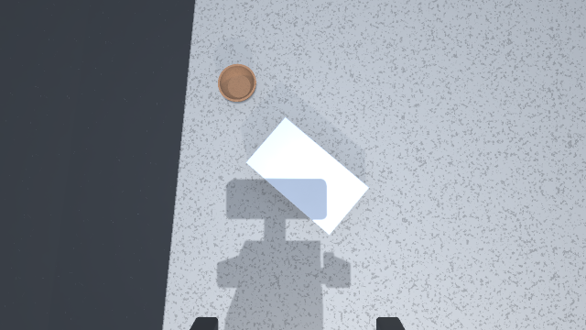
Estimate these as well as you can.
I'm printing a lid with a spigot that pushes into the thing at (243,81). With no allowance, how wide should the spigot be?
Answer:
45 mm.
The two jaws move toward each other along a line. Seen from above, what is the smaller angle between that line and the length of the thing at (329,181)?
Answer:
41°.
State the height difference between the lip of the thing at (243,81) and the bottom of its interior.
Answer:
15 mm.
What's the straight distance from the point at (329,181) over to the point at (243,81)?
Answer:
179 mm.
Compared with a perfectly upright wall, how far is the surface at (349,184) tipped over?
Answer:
90°.
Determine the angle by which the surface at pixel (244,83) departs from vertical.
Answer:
89°.
